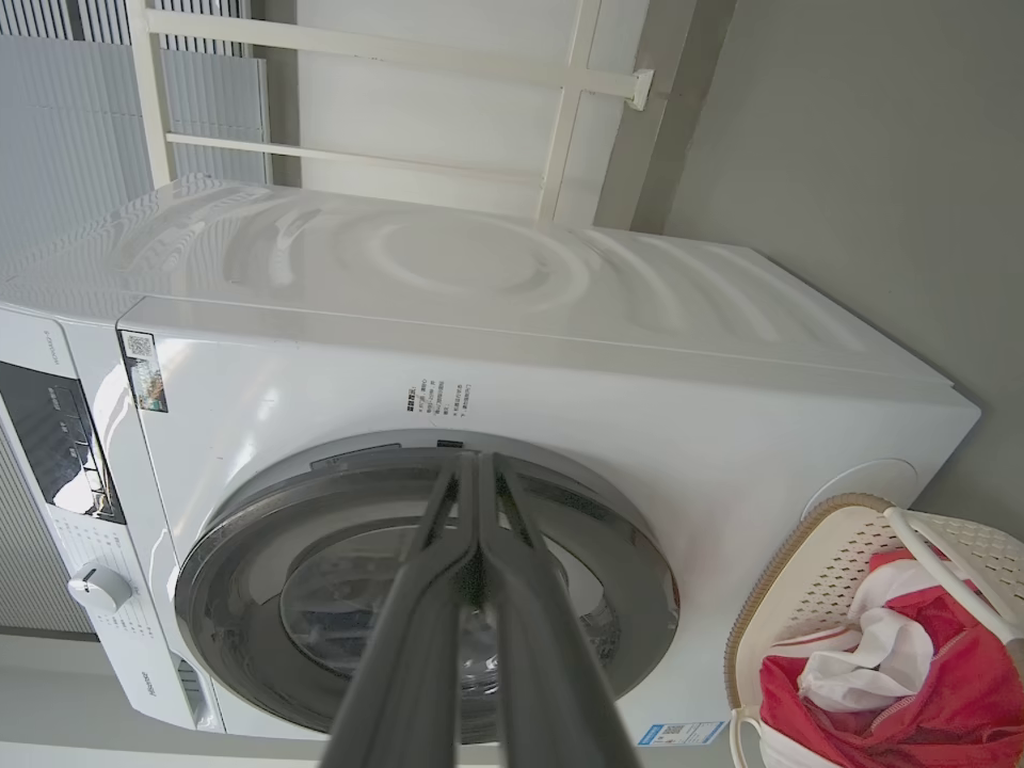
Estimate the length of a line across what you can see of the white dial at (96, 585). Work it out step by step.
Real span ≈ 5.7 cm
Edge pixels: (80, 569), (118, 607)
Apparent span = √((118 - 80)² + (607 - 569)²) = 54 px
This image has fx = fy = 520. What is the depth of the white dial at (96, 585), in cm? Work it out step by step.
Distance from the camera = focal length · real span / apparent span = 520 · 5.7 / 54 = 54.9 cm
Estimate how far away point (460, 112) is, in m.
1.151
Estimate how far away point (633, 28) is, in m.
1.097
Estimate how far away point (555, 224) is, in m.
0.734
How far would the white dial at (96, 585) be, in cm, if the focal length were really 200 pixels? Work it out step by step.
Distance from the camera = focal length · real span / apparent span = 200 · 5.7 / 54 = 21.1 cm
